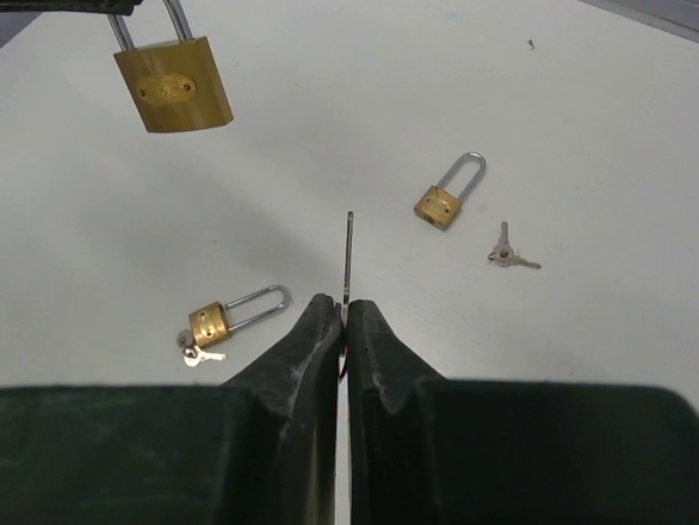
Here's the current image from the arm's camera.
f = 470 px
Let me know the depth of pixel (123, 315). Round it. 39 cm
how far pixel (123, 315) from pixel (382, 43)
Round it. 35 cm
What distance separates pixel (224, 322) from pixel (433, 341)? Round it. 16 cm
